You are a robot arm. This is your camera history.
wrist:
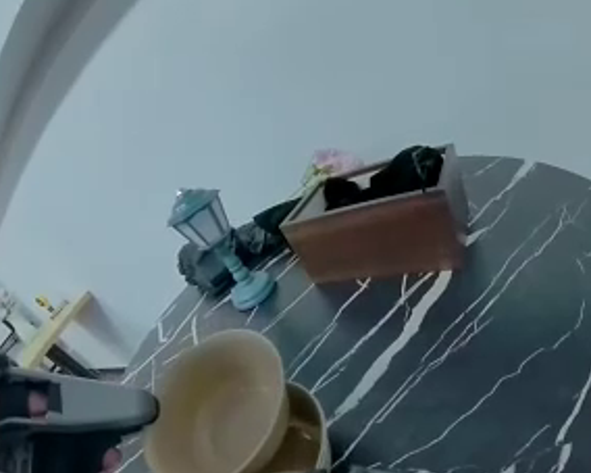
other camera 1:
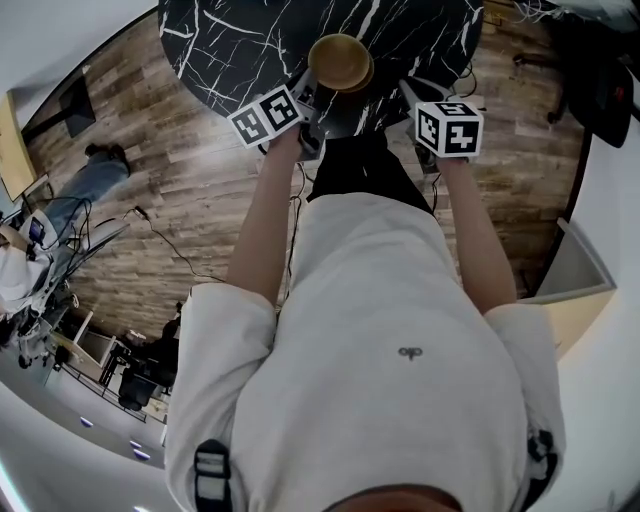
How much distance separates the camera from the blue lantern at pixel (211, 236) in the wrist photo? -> 42.8 cm
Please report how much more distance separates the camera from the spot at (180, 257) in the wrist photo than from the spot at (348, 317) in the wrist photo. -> 29.9 cm
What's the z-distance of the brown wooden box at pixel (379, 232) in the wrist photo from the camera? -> 32.9 cm
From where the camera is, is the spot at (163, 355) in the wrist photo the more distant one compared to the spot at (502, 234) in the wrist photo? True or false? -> true
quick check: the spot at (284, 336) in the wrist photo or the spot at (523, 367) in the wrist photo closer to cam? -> the spot at (523, 367) in the wrist photo
